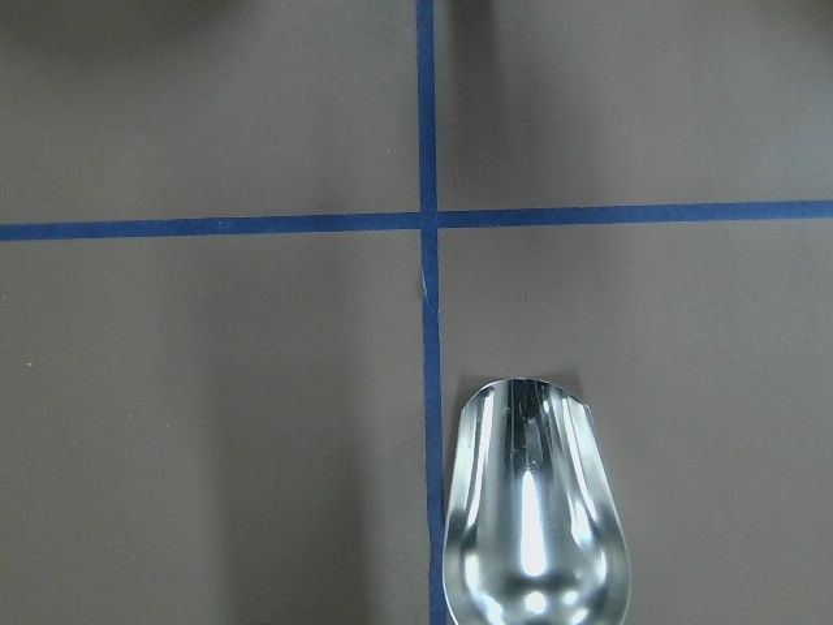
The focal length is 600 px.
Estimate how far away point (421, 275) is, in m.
0.352
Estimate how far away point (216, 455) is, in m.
0.357
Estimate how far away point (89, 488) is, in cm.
36.0
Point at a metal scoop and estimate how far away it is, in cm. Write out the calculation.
Location: (536, 552)
Edge pixels: (449, 501), (612, 501)
Size in pixels = 612 - 449 = 163 px
Actual size ≈ 9.0 cm
Depth = focal length · actual size / size in pixels = 600 · 9.0 / 163 = 33.1 cm
